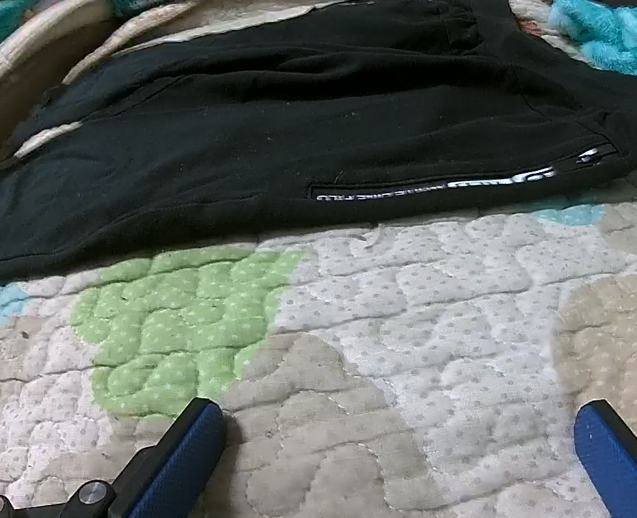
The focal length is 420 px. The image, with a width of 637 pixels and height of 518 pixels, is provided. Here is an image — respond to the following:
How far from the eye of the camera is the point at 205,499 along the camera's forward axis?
0.311ft

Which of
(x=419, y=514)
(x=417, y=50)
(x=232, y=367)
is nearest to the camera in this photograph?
(x=419, y=514)

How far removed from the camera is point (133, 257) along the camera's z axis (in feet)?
0.565

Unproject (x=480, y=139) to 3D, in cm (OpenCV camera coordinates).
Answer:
(7.9, -6.1, 19.2)

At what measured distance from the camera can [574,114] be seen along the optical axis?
20.0 centimetres

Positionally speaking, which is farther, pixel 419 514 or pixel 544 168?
pixel 544 168

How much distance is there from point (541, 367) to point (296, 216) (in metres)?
0.108

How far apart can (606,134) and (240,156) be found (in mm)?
191

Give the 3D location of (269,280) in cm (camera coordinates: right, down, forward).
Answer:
(-1.8, 0.8, 15.3)

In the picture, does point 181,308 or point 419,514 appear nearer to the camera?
point 419,514

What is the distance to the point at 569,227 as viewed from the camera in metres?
0.157

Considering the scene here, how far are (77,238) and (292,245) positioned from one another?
0.359 ft

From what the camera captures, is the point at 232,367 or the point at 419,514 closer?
the point at 419,514

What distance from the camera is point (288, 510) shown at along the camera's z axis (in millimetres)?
91

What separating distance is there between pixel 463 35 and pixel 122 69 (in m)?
0.317

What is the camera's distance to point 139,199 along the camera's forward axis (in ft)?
0.635

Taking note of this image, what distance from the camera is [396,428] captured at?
0.340ft

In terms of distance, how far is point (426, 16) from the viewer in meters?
0.307

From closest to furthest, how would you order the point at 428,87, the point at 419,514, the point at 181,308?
the point at 419,514
the point at 181,308
the point at 428,87

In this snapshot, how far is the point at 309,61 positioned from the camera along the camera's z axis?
0.262 m

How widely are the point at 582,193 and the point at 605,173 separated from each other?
0.62 inches

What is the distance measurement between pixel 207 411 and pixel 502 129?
187 mm

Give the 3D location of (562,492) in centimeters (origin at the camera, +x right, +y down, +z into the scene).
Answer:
(5.9, 6.0, 8.1)
